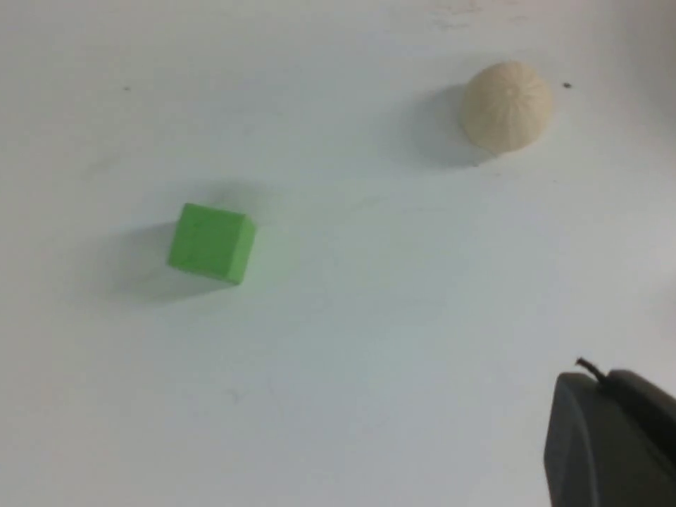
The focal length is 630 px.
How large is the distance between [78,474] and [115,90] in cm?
22.9

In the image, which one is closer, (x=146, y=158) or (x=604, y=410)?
(x=604, y=410)

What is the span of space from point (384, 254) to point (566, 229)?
10.6cm

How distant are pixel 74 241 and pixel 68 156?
0.05 meters

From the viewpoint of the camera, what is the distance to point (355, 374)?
14.01 inches

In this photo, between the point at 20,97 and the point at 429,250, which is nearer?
the point at 429,250

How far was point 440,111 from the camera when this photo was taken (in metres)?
0.38

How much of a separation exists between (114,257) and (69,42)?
145 millimetres

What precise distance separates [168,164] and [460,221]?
0.588ft

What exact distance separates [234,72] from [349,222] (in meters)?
0.12

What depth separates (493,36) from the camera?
1.287ft

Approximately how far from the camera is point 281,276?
0.37m

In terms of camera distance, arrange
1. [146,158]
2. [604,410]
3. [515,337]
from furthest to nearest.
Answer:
[146,158], [515,337], [604,410]

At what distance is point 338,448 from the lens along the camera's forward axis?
35.0 centimetres

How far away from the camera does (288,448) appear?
0.35 metres

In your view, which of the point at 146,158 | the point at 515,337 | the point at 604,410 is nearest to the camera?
the point at 604,410

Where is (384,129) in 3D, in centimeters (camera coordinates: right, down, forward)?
(2.8, -7.5, 38.4)

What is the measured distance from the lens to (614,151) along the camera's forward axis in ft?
1.22

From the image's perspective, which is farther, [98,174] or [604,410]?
[98,174]

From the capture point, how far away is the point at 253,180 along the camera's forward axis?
1.257 feet

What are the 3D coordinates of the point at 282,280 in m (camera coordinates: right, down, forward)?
(-0.033, 0.016, 0.370)

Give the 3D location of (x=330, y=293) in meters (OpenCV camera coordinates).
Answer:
(-0.004, 0.023, 0.366)

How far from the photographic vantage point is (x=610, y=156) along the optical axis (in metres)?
0.37
